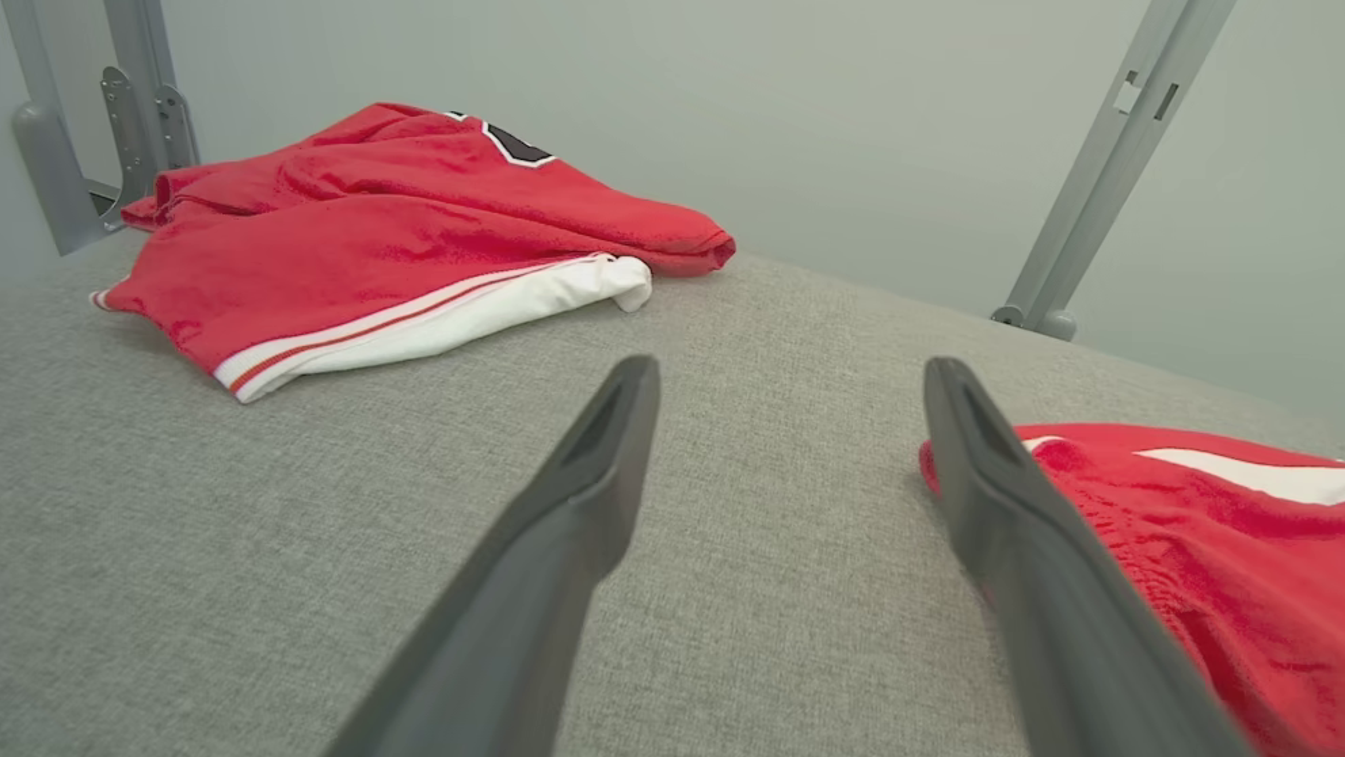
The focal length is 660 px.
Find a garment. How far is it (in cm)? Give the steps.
Position in the image: (346, 253)
Opposite edges: (96, 304), (601, 184)
Size in pixels = √((601 − 96)² + (304 − 184)²) = 519 px
Real size ≈ 23.0 cm
Depth = focal length × real size ÷ size in pixels = 660 × 23.0 ÷ 519 = 29.2 cm
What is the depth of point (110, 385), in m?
0.221
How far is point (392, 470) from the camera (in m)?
0.217
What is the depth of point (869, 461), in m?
0.269
